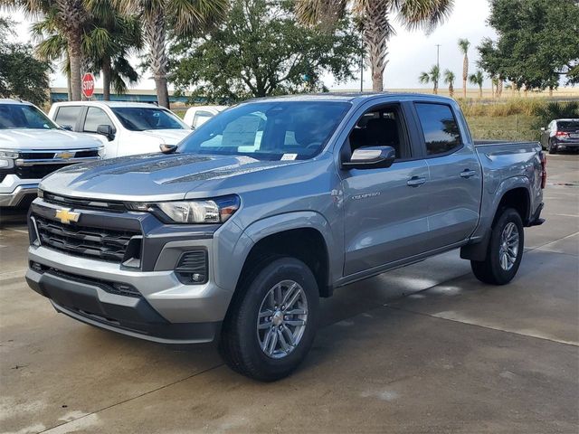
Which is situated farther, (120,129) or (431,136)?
(120,129)

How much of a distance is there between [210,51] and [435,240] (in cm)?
2946

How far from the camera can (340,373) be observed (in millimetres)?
4371

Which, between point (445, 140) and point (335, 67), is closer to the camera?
point (445, 140)

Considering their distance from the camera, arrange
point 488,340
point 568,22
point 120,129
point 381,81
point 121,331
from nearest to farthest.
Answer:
point 121,331
point 488,340
point 120,129
point 381,81
point 568,22

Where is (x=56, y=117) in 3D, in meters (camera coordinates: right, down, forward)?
(-4.61, -1.98, 12.80)

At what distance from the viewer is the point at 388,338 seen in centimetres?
510

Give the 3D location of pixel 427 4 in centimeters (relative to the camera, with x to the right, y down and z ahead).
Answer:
(374, -575, 1756)

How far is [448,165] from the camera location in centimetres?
573

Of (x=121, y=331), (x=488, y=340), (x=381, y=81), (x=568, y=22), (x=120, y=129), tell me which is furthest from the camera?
(x=568, y=22)

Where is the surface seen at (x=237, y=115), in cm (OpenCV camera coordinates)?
(-45, -88, 557)

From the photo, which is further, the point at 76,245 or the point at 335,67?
the point at 335,67

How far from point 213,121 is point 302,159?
145cm

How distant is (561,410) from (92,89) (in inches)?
611

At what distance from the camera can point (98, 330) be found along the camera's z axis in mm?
5180

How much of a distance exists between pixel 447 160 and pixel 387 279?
5.63ft

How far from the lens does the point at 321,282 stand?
15.1 ft

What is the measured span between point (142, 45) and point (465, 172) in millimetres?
23892

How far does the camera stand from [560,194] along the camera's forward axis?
14.4m

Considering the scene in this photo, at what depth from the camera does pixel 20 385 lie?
13.7ft

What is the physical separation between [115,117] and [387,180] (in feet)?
26.9

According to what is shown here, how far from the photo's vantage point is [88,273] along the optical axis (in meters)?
3.90

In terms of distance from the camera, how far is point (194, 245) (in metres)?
3.67
